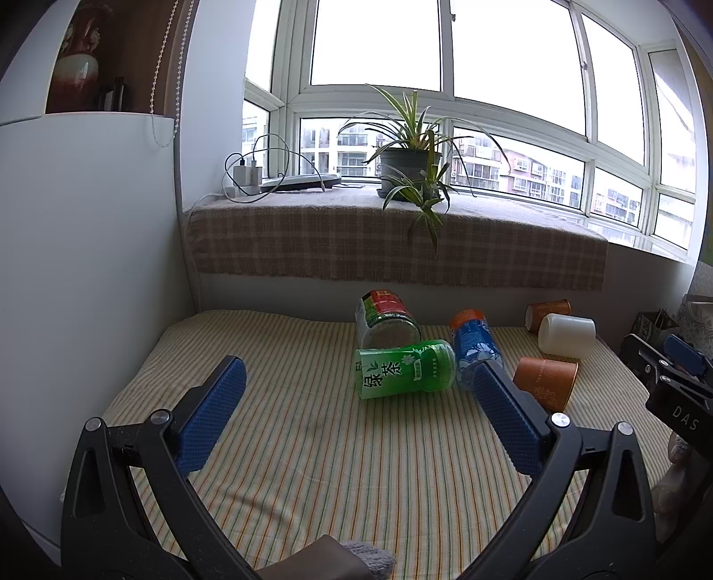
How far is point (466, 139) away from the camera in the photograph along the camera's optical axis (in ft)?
3.467

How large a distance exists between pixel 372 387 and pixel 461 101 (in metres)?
1.221

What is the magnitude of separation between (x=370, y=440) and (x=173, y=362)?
30.2 cm

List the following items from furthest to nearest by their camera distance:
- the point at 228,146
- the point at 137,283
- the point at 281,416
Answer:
1. the point at 228,146
2. the point at 137,283
3. the point at 281,416

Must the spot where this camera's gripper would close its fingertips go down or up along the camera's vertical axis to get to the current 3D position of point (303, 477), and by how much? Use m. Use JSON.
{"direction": "down", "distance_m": 0.150}

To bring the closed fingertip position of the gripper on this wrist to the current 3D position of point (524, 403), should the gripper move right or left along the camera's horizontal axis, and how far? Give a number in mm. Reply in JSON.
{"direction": "right", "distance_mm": 54}

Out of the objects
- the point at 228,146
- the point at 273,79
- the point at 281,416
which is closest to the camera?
the point at 281,416

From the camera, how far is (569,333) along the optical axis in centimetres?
34.4

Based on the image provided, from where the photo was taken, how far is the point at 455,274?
47.8 cm

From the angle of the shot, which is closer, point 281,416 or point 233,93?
point 281,416

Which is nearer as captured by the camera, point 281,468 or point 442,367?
point 281,468

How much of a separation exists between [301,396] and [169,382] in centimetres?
18.6

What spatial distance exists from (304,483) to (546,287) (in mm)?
556

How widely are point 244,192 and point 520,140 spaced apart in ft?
4.003

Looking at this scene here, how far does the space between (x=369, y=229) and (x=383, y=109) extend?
2.733ft

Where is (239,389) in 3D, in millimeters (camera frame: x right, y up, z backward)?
(-47, -43, -97)

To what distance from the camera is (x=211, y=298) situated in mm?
525

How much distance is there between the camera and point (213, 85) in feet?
1.473

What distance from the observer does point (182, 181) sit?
44.1cm

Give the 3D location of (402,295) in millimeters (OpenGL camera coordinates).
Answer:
(82, -23, -501)

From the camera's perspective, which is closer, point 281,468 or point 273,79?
point 281,468

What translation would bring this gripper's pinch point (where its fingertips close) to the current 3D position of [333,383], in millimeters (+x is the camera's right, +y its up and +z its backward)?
(-31, -95, -207)

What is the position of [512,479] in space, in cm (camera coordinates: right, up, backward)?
(15.8, -20.1, -19.3)

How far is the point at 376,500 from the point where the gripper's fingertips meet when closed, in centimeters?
17.2

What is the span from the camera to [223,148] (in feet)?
1.890

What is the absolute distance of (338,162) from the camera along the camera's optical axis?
115.1 cm

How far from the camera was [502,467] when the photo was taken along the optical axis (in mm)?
210
